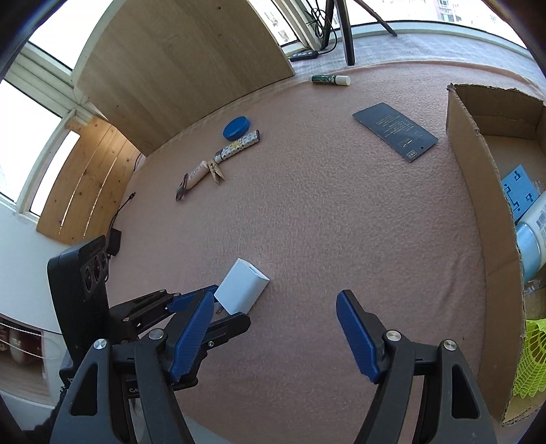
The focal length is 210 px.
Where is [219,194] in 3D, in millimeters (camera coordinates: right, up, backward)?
(-77, 60, -287)

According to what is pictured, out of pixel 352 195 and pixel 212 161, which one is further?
pixel 212 161

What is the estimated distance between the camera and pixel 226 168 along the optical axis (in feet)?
0.988

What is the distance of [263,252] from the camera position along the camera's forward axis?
0.216 m

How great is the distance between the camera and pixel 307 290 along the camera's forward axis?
17.9 cm

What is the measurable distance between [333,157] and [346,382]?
21.8 cm

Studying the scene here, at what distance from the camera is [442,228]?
0.440 ft

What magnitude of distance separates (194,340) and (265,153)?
0.804 ft

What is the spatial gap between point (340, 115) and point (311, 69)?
183 mm

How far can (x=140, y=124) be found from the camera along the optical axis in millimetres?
463

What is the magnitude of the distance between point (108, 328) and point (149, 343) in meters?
0.110

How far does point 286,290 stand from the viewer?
0.621 feet

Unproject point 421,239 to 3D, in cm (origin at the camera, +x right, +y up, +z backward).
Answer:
(12.1, -0.2, -14.2)

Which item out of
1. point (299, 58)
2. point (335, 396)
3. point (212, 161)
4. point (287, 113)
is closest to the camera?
point (335, 396)

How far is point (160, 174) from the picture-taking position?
44.5 centimetres

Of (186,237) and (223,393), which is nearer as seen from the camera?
(223,393)

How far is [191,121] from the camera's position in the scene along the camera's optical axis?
0.454 metres
